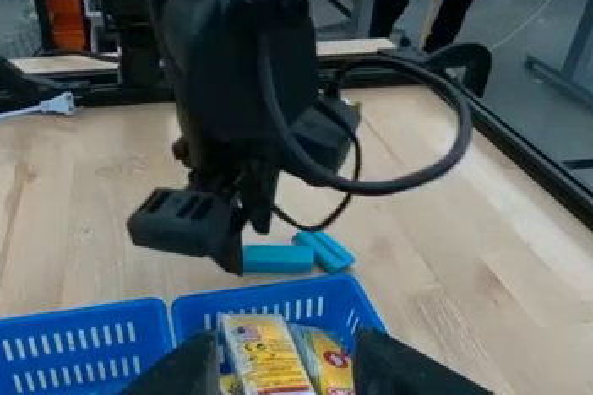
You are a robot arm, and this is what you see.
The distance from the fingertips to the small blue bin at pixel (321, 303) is 23.2 centimeters.
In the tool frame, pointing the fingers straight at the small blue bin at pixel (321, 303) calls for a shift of 4.5 centimeters right and 9.0 centimeters down.
